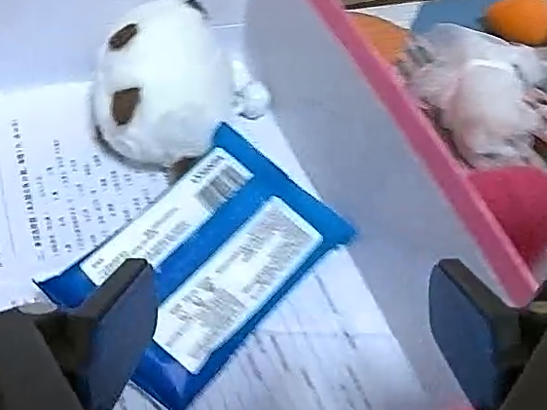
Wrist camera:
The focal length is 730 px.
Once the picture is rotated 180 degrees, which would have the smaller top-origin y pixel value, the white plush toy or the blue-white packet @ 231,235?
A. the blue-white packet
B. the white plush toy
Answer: A. the blue-white packet
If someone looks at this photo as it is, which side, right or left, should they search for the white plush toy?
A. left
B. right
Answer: A. left
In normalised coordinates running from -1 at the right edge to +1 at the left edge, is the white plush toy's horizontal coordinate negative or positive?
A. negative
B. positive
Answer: B. positive
